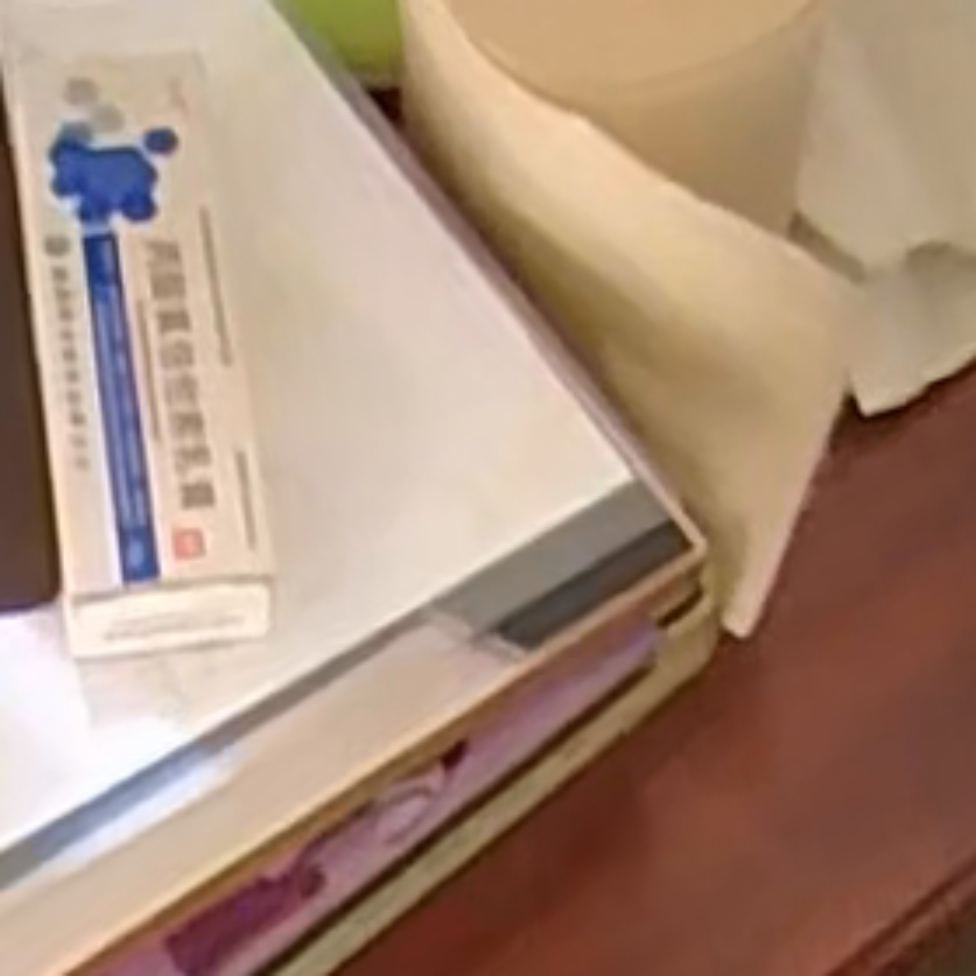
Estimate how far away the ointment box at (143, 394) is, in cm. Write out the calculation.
Edges: (114, 60), (173, 653)
Physical size ~ 10.4 cm
Apparent size = sqrt((173 - 114)**2 + (653 - 60)**2) = 596 px
Focal length ~ 2260 px
Distance from the camera = focal length * physical size / apparent size = 2260 * 10.4 / 596 = 39.4 cm
